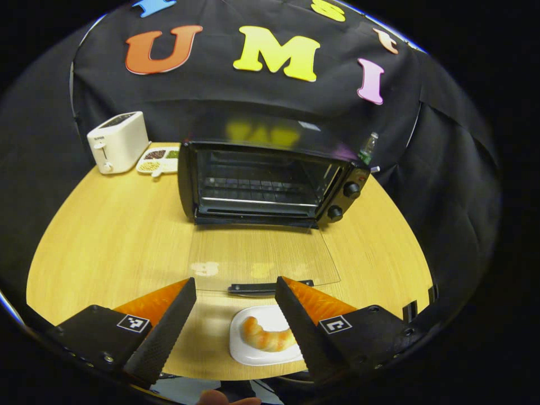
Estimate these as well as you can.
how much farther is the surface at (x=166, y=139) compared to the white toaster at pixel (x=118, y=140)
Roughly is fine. 0.31 metres
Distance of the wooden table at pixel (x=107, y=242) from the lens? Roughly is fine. 0.24 metres
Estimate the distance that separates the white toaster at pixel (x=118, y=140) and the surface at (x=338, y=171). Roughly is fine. 0.52 metres
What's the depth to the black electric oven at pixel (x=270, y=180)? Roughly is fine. 0.42 metres
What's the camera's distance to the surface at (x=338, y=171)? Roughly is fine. 0.30 metres
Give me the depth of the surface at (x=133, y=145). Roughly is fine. 0.40 metres
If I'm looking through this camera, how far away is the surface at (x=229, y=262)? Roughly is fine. 0.29 metres
